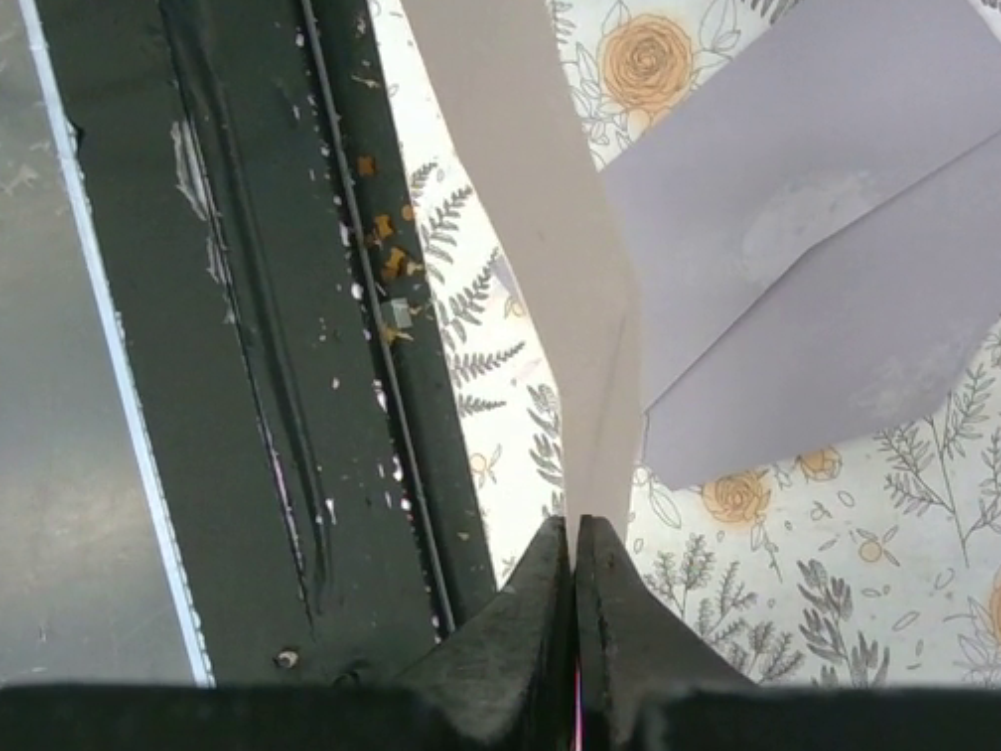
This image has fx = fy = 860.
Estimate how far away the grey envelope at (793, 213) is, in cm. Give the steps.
Physical size ≈ 16.5 cm
Endpoints: (693, 95), (946, 394)
Size in pixels = sqrt((946 - 693)^2 + (394 - 95)^2) = 392 px
Depth = focal length * physical size / size in pixels = 860 * 16.5 / 392 = 36.2 cm
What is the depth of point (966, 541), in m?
0.37
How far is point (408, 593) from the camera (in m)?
0.40
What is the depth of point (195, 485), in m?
0.41
